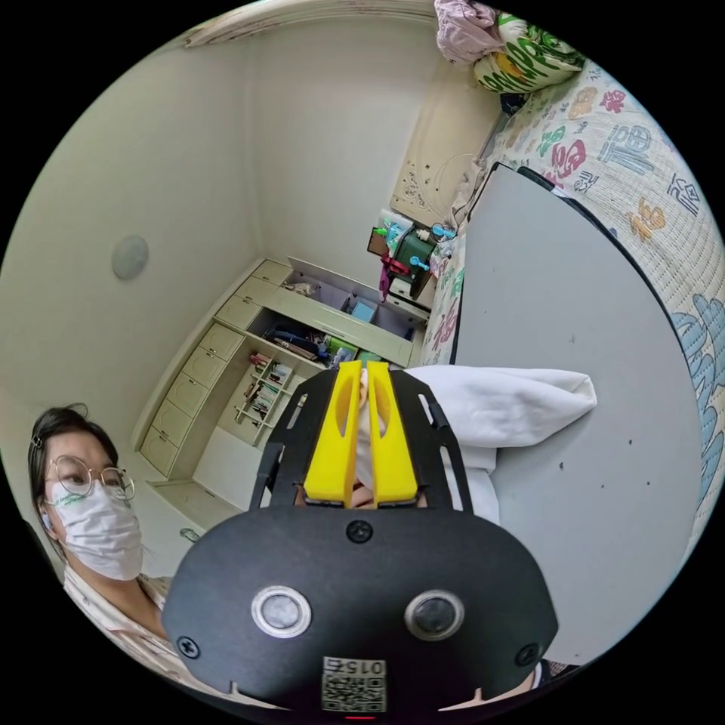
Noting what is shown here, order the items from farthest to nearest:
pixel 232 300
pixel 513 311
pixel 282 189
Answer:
pixel 232 300
pixel 282 189
pixel 513 311

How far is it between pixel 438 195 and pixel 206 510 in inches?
154.13

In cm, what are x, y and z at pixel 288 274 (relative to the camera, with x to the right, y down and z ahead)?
(-106.0, -135.2, 284.1)

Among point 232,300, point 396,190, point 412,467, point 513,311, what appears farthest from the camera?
point 232,300

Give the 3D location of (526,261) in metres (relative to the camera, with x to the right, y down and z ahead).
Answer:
(0.326, -0.207, 0.312)

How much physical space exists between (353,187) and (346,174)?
152 mm

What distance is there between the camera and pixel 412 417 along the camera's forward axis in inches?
3.23

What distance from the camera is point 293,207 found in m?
2.048

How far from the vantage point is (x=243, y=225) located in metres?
2.182

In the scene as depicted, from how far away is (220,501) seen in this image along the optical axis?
6.913ft

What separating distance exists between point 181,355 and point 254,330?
1.015 metres

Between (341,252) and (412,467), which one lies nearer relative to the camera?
(412,467)

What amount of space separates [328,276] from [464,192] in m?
2.069

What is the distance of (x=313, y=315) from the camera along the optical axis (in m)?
2.650

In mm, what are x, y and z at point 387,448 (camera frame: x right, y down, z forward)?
(9, 28, 71)

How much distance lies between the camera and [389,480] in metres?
0.062

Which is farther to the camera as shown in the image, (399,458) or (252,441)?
(252,441)

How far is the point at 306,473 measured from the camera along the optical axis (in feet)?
0.208

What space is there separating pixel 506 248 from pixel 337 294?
2790mm

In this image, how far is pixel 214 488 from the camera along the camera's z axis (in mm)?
2172

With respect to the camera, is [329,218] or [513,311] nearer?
[513,311]

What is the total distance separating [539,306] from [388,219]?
6.618ft

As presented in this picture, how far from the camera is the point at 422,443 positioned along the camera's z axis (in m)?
0.072
